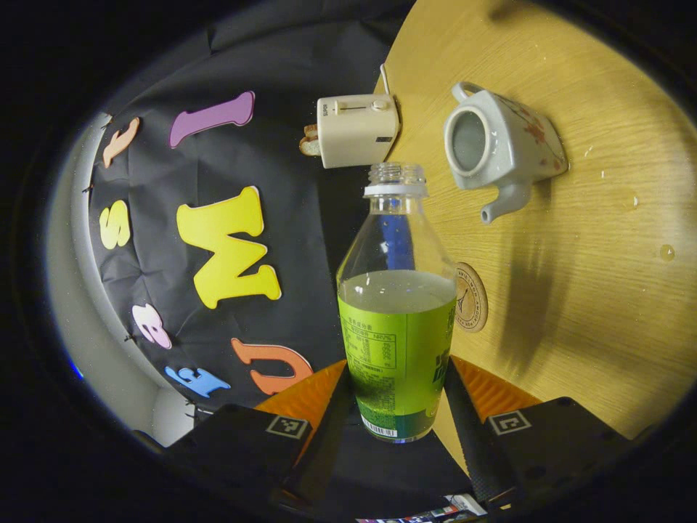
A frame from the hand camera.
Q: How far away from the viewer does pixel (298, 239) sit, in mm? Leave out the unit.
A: 566
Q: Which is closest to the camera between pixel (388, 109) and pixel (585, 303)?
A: pixel (585, 303)
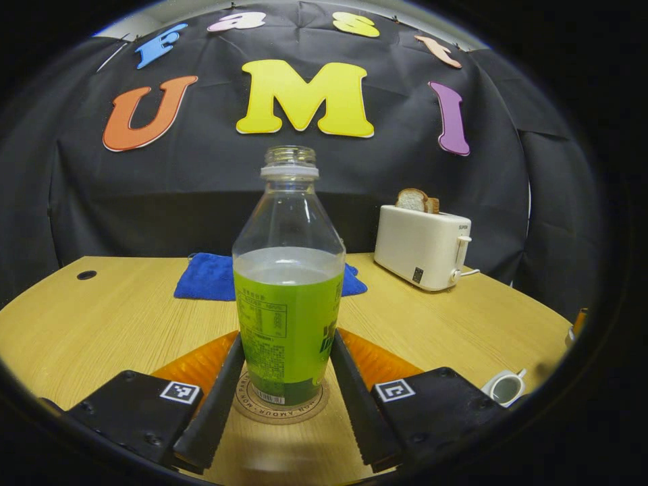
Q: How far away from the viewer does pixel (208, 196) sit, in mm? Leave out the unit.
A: 397
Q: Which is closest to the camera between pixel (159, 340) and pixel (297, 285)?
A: pixel (297, 285)
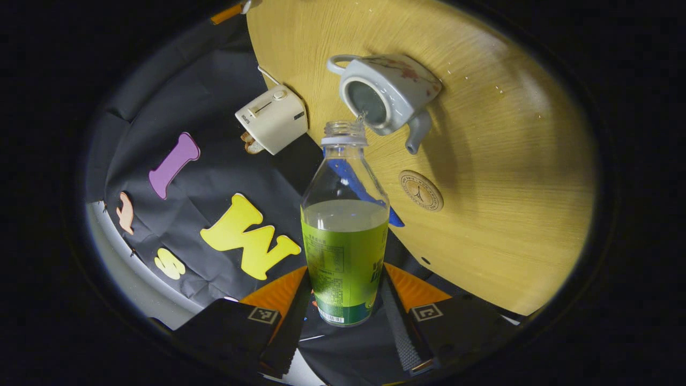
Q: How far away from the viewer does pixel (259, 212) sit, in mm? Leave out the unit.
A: 528
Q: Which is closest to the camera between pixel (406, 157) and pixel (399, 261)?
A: pixel (406, 157)
